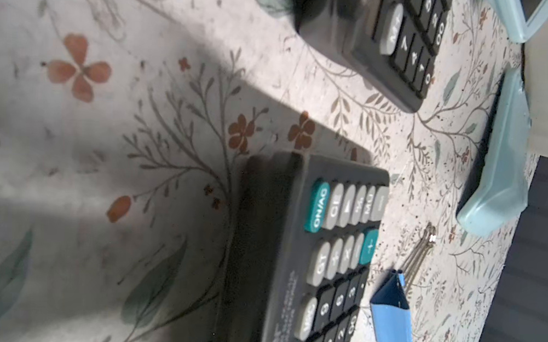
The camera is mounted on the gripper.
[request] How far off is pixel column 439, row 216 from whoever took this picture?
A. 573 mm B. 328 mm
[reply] B.
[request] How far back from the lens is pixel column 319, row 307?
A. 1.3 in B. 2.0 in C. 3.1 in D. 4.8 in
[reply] D.
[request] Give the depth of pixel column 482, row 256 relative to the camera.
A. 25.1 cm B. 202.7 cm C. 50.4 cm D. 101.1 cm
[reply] C.
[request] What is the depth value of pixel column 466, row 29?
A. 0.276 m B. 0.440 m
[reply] A.
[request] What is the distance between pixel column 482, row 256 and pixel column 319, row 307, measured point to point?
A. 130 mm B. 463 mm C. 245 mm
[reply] B.
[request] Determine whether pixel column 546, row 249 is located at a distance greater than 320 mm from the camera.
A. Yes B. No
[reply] A.
